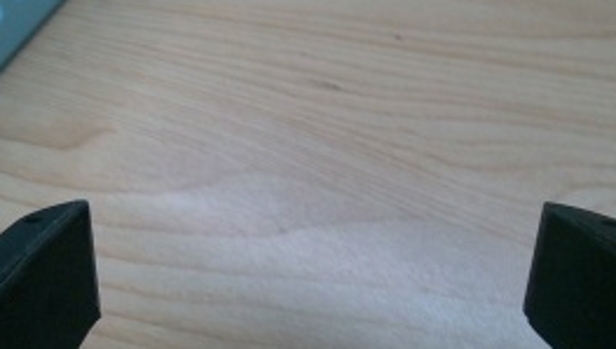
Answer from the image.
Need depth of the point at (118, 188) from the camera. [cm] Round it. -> About 16cm
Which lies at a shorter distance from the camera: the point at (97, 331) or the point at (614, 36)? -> The point at (97, 331)
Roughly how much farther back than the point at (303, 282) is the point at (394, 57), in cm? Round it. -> About 5cm
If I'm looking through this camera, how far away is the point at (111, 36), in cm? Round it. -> About 20cm
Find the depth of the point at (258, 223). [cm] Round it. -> About 16cm
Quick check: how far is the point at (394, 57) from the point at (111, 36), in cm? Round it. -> About 11cm
